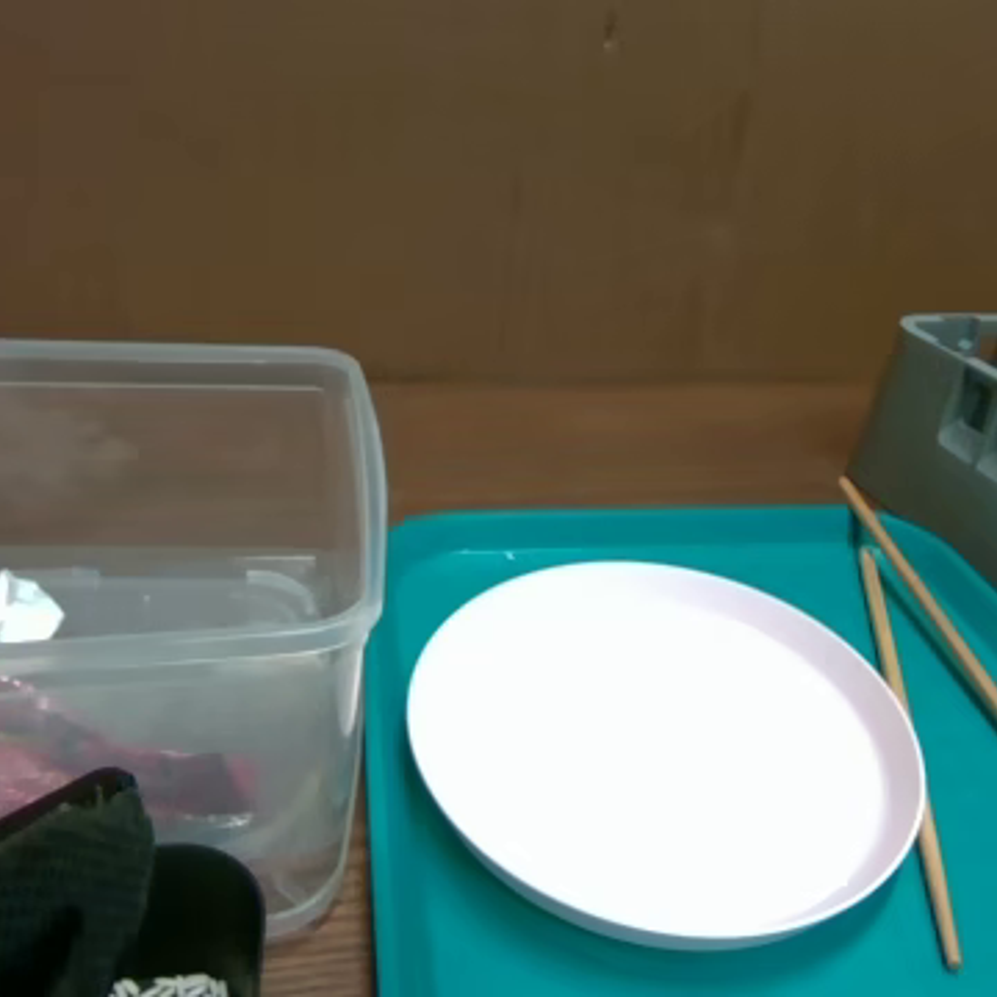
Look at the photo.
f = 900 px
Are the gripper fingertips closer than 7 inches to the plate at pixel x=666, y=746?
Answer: No
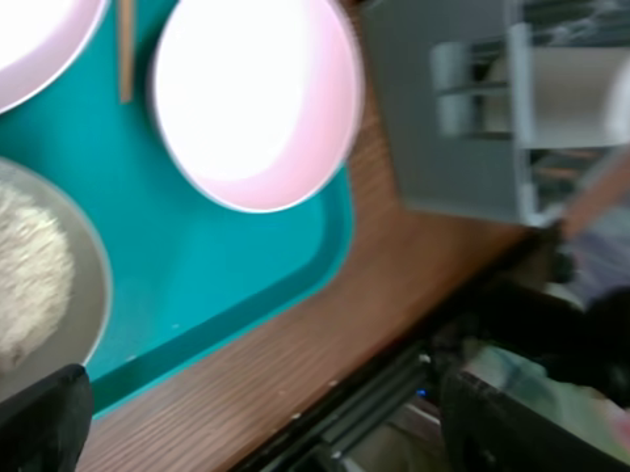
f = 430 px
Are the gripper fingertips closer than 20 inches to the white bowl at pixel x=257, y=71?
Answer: Yes
